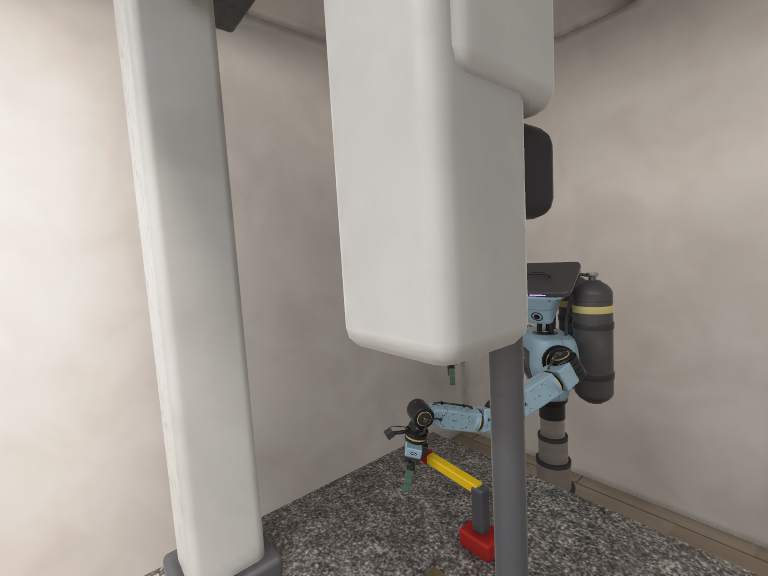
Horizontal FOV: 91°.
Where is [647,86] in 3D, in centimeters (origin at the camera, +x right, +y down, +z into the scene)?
(153.0, -117.0, 220.9)

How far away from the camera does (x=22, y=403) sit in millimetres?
1592

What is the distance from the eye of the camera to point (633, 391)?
95.73 inches

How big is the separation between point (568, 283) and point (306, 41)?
6.984 ft

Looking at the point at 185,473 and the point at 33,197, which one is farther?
the point at 33,197

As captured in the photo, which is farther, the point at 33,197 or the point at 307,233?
the point at 307,233

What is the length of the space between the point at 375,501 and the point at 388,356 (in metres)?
1.617

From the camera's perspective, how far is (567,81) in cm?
254.2

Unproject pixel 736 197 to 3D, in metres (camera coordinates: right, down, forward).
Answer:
(1.824, -0.468, 1.969)

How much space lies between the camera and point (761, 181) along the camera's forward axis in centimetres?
189.3

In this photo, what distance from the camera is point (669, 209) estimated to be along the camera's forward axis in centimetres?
219.0

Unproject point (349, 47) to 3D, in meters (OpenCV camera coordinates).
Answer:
(-0.041, -0.286, 0.452)

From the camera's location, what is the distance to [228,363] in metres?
0.912

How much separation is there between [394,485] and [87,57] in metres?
2.220

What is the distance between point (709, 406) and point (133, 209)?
3.221m

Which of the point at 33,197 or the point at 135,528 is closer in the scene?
the point at 33,197

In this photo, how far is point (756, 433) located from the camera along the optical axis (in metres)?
2.004

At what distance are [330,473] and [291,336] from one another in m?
1.006

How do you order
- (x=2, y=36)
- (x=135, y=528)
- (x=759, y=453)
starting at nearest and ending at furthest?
(x=2, y=36), (x=135, y=528), (x=759, y=453)

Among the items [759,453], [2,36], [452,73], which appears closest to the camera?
[452,73]

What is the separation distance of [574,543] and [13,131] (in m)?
2.486

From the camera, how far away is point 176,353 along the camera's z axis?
33.10 inches

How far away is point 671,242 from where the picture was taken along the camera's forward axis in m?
2.199
